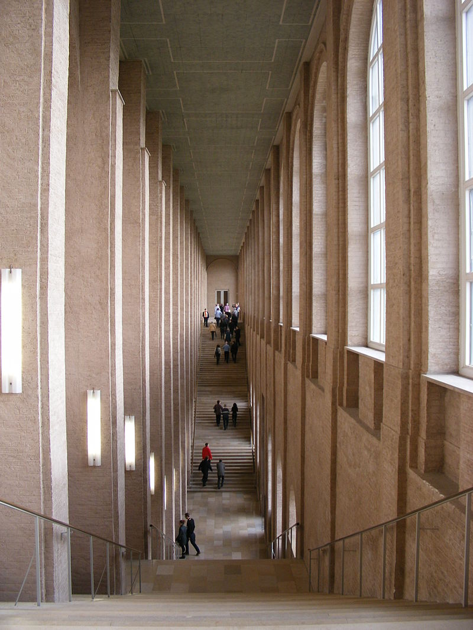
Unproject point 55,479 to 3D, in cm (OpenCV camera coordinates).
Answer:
(-177, 160, 528)

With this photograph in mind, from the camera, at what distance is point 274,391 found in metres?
15.7

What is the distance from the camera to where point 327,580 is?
8117 millimetres

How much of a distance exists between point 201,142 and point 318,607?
13341mm

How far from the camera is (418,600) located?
4.30 metres

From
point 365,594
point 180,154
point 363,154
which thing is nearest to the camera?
point 365,594

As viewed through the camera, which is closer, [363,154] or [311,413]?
[363,154]

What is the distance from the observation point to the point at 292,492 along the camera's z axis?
41.0 ft

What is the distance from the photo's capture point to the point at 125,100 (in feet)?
33.4

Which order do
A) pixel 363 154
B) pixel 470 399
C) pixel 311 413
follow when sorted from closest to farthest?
1. pixel 470 399
2. pixel 363 154
3. pixel 311 413

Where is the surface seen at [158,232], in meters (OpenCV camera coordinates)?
(-1.91, -2.01, 13.19)

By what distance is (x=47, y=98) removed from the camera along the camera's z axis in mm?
5117

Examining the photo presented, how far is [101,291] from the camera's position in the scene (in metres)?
7.87

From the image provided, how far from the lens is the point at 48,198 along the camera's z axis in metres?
5.09

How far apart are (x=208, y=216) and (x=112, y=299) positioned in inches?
844

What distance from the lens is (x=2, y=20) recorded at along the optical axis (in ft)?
16.6

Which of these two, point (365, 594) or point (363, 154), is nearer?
point (365, 594)

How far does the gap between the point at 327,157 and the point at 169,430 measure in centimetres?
1015

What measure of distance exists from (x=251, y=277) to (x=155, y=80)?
703 inches

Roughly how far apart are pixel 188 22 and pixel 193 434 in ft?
69.4

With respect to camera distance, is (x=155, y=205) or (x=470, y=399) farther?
(x=155, y=205)

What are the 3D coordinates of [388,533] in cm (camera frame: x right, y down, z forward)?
(145, 208, 516)

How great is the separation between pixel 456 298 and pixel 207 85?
8702mm
